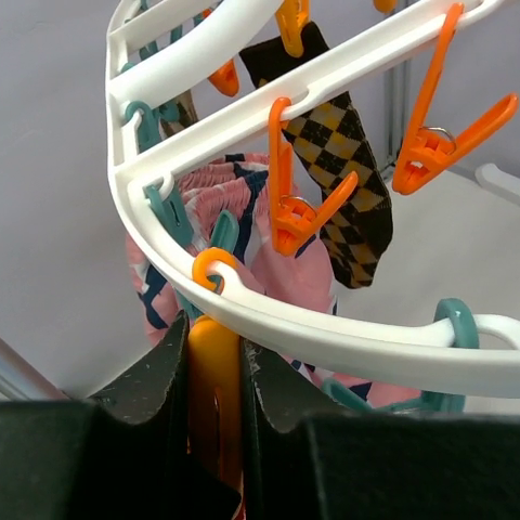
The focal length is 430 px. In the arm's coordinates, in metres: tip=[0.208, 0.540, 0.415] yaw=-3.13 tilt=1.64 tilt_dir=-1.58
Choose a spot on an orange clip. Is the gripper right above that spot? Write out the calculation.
Orange clip: at (215, 352)
Going straight down, the gripper lands at: (217, 321)
Offset right in the picture ≈ 0.007 m
Offset up in the picture ≈ -0.030 m
Picture right, in the arm's axes = (cos(yaw), sin(yaw)) = (cos(-3.13), sin(-3.13)) = (-1.000, -0.012)
Picture up, in the arm's axes = (-sin(yaw), cos(yaw)) = (0.012, -1.000)
Move = offset right × picture right + offset up × picture up = 0.007 × (-1.000, -0.012) + (-0.030) × (0.012, -1.000) = (-0.007, 0.030) m
Goal = tip + move = (0.208, 0.540) + (-0.007, 0.030) = (0.201, 0.570) m
Distance to move = √((-0.007)² + 0.030²) = 0.031 m
Lined up (within 0.02 m)? 0.031 ≥ 0.02, so no
